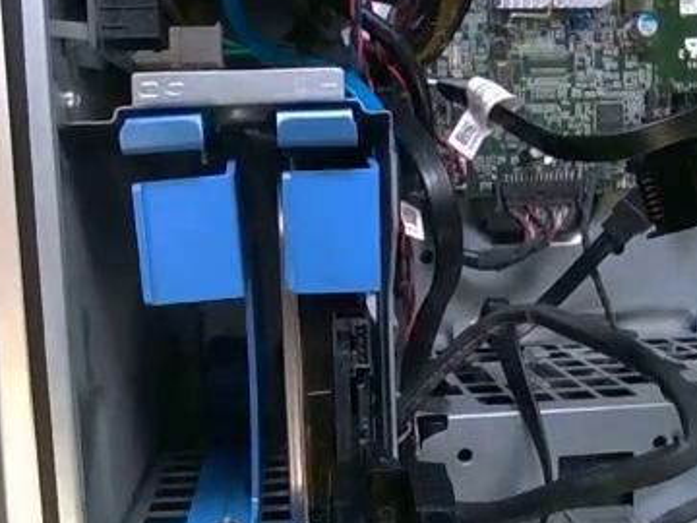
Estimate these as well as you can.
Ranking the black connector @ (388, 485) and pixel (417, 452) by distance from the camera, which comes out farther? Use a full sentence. Of the black connector @ (388, 485) and pixel (417, 452), the camera is farther from pixel (417, 452).
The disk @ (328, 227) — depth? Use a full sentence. In camera coordinates, the disk @ (328, 227) has a depth of 6.3 in.
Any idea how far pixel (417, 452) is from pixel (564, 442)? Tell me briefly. The straight-line distance between pixel (417, 452) and pixel (564, 442) is 1.8 in.
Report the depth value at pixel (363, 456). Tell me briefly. The picture puts pixel (363, 456) at a depth of 6.7 in.
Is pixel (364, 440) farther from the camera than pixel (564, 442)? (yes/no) no
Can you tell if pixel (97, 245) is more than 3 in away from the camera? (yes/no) yes
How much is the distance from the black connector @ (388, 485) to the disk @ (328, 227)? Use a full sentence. As the crow flies, the black connector @ (388, 485) to the disk @ (328, 227) is 2.1 in.
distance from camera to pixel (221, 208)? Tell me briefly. Measured from the camera, pixel (221, 208) is 6.3 in away.
